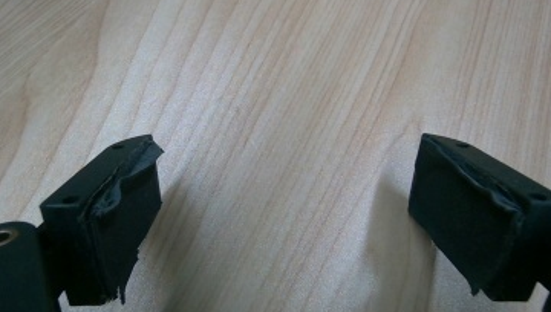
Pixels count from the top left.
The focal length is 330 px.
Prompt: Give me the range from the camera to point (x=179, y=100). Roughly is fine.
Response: 0.11 meters.

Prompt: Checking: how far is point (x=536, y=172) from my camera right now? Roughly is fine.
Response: 0.11 meters.

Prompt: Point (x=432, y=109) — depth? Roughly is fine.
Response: 0.12 meters.

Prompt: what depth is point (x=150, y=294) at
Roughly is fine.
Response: 0.09 meters.

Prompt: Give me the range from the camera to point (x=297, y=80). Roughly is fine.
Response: 0.12 meters.

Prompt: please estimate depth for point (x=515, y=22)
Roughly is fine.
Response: 0.14 meters.

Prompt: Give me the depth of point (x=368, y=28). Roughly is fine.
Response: 0.13 meters.

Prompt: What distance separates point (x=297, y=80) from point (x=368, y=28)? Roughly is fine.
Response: 0.04 meters.

